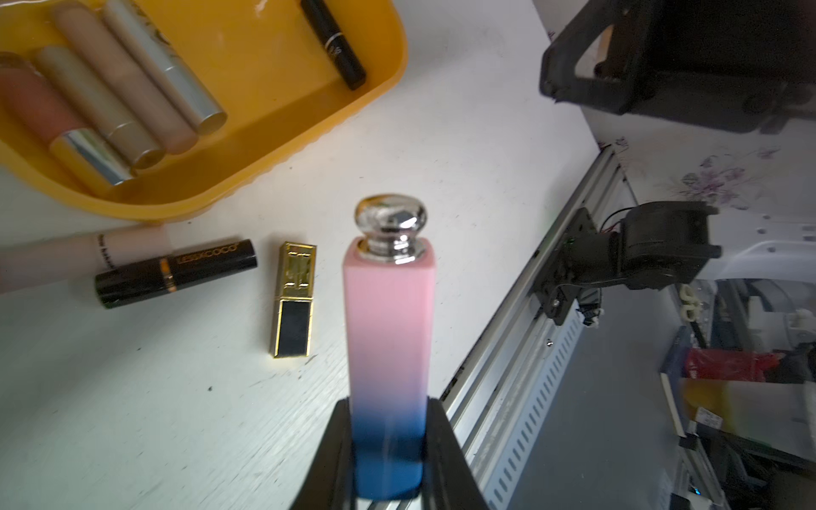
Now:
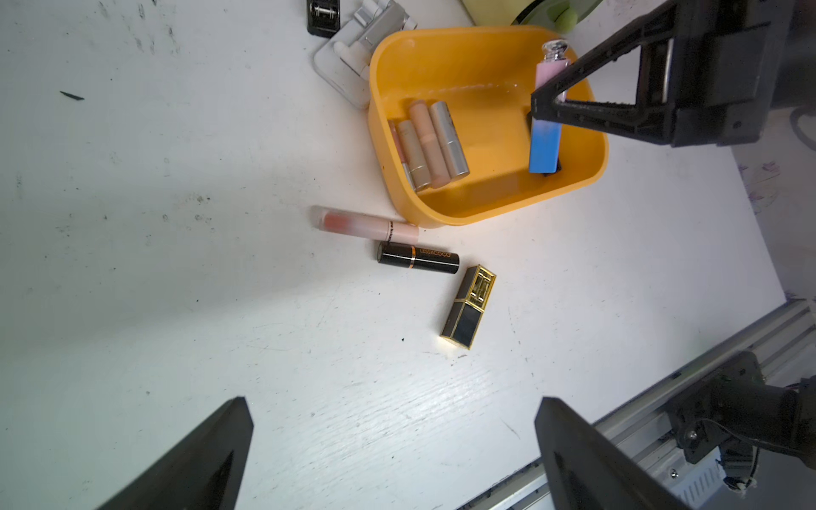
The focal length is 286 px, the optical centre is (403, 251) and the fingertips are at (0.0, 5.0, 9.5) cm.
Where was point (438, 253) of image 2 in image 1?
[214, 253]
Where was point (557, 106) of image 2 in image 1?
out of view
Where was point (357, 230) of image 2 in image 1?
[29, 276]
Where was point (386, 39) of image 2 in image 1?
out of view
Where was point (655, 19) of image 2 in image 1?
out of view
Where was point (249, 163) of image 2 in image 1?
out of view
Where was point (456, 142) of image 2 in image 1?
[180, 67]
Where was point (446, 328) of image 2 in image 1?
[272, 342]
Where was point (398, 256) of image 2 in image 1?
[131, 290]
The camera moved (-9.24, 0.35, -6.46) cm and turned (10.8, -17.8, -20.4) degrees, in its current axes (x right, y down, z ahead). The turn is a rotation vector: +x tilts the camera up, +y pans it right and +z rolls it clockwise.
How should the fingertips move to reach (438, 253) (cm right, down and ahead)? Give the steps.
Match in image 1: (214, 253)
Lens distortion: small
Without the rotation = (214, 253) rotated by (-10.8, 17.8, 20.4) degrees = (322, 260)
Parallax in x = 322 - 438 = -116 px
Pixels from centre = 322 - 403 = -81 px
Depth = (focal length · move right - pixels from centre · move ahead) / parallax = (286 · (-9.24) - (-81) · (-6.46)) / (-116) = (-2642.64 - 523.26) / (-116) = -3165.9 / (-116) = 27.3 cm
Right of the camera = (x - centre x) · depth / focal length = (438 - 403) · 27.3 / 286 = 3.3 cm
Down from the camera = (y - centre y) · depth / focal length = (253 - 251) · 27.3 / 286 = 0.2 cm
From the fingertips = (right, down, depth) - fingertips = (3.3, 0.2, 27.3) - (0.0, 5.0, 9.5) = (3.3, -4.8, 17.8) cm
Between the fingers? no
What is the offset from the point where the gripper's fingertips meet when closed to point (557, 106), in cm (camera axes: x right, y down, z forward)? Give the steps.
Match in image 1: out of view, so can't triangulate
Depth by eye ≈ 19.1 cm
Right of the camera ≈ 10.3 cm
Down from the camera ≈ -9.1 cm
From the fingertips = (right, down, depth) - fingertips = (10.3, -9.1, 19.1) - (0.0, 5.0, 9.5) = (10.3, -14.1, 9.6) cm
Between the fingers? no
